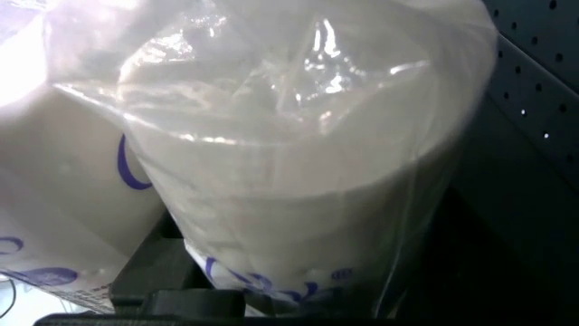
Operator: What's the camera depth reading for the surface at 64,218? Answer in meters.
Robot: 0.083
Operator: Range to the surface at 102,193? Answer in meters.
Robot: 0.087
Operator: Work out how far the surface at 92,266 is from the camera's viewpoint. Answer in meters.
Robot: 0.101
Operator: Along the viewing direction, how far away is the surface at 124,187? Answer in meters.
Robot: 0.091
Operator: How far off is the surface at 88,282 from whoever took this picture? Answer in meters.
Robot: 0.106
